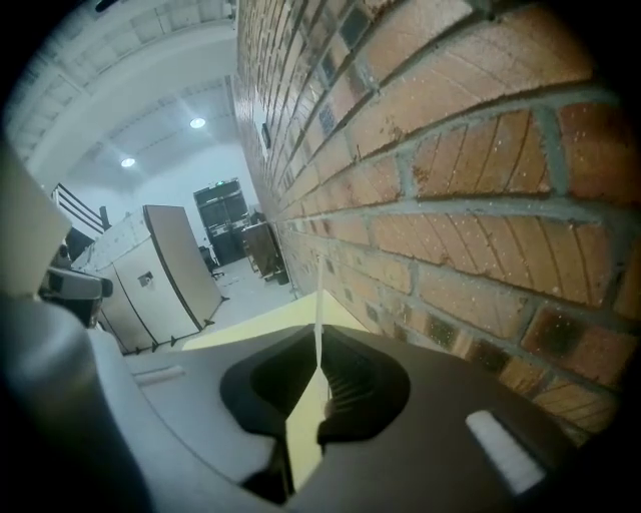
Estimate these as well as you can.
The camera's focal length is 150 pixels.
In this picture, how far from the camera is the brick wall at [452, 199]? Answer in a sentence.
The z-distance from the camera to the brick wall at [452, 199] is 9.6 cm.

What's the range from the camera to the spot at pixel [231, 332]? Answer in a sentence.
From the viewpoint of this photo, the spot at pixel [231, 332] is 46.4 cm away.

How far off is the brick wall at [452, 199] from the spot at pixel [231, 332]? Answer in a sentence.
As the crow flies, the spot at pixel [231, 332] to the brick wall at [452, 199] is 65.7 cm.

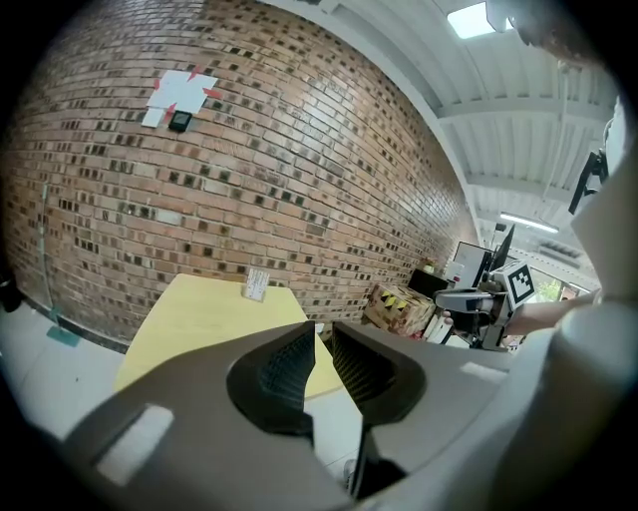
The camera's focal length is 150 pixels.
In this picture, how far from the camera is the spot at pixel [399, 258]? Answer in a sentence.
The z-distance from the camera to the spot at pixel [399, 258] is 134.7 cm.

What's the range from the camera to the card holder at [257, 284]? Answer in a sentence.
From the viewpoint of this photo, the card holder at [257, 284] is 65.1 cm away.

How far off is the card holder at [257, 284] from the spot at pixel [399, 258]? Answer in a sentence.
As the crow flies, the spot at pixel [399, 258] to the card holder at [257, 284] is 126.0 cm.

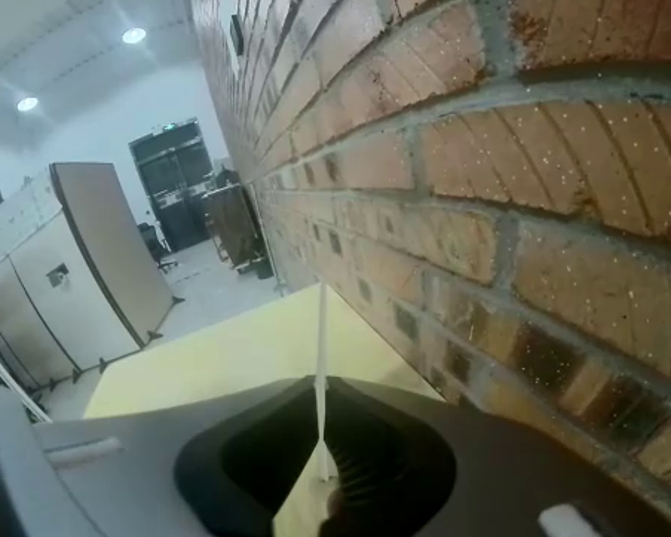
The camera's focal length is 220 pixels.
In this picture, how far from the camera is the spot at pixel [186, 291]? Answer in a sentence.
The z-distance from the camera to the spot at pixel [186, 291] is 267.7 cm.

What's the range from the camera to the spot at pixel [365, 284]? Answer in a sentence.
From the viewpoint of this photo, the spot at pixel [365, 284] is 33.6 cm away.

How far off is the spot at pixel [146, 201] from the spot at pixel [186, 291]? Answer in a sentence.
As the crow flies, the spot at pixel [186, 291] to the spot at pixel [146, 201] is 352.0 cm.

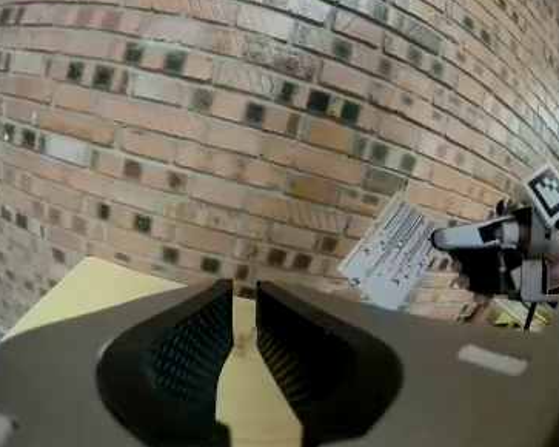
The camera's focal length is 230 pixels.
In this picture, how far from the camera is the card at [393, 245]? Answer in a sentence.
The z-distance from the camera to the card at [393, 245] is 30.7 cm.

What's the range from the camera to the spot at pixel [91, 264]? Answer in a sentence.
From the viewpoint of this photo, the spot at pixel [91, 264] is 46.6 cm away.

How far off is the spot at pixel [444, 245] from the card at [393, 245]? Answer in a sentence.
As the crow flies, the card at [393, 245] to the spot at pixel [444, 245] is 6.4 cm.

